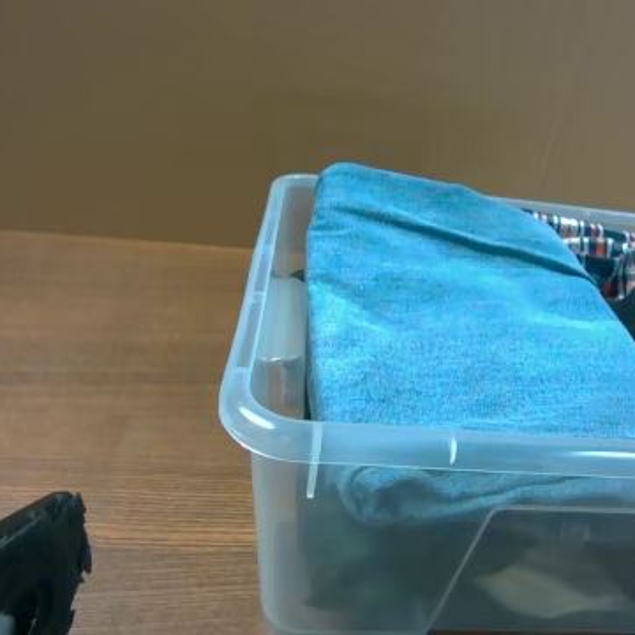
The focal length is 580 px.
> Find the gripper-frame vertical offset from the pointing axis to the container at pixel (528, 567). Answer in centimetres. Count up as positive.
-10.9
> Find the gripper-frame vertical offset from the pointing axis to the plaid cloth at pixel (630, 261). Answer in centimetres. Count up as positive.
-6.1
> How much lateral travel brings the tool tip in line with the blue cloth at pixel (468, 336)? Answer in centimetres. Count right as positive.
5.0
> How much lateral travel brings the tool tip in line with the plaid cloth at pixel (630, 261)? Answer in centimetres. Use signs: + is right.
17.7
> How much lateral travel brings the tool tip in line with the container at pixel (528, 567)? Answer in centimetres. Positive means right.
6.2
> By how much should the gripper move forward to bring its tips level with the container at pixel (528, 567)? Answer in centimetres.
8.4
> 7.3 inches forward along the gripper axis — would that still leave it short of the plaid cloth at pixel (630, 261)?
Yes.
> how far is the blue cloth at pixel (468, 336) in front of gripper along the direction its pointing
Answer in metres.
0.180
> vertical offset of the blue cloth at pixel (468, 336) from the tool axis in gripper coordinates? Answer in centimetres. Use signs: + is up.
-6.0
